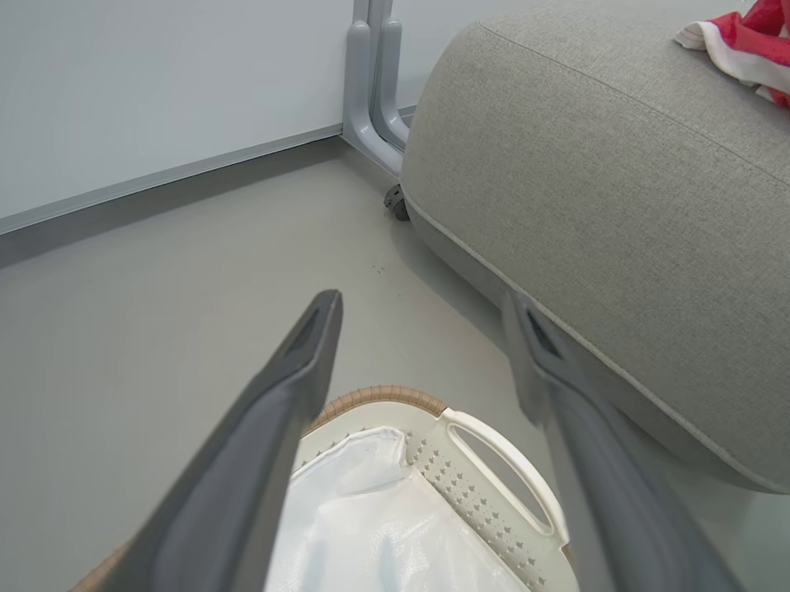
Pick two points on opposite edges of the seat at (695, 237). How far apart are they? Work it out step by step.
Actual size ≈ 26.0 cm
Opposite edges: (623, 375), (766, 103)
Size in the image = √((766 - 623)² + (375 - 103)²) = 307 px
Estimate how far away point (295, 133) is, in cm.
63.6
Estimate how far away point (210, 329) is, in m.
0.474
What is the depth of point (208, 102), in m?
0.509
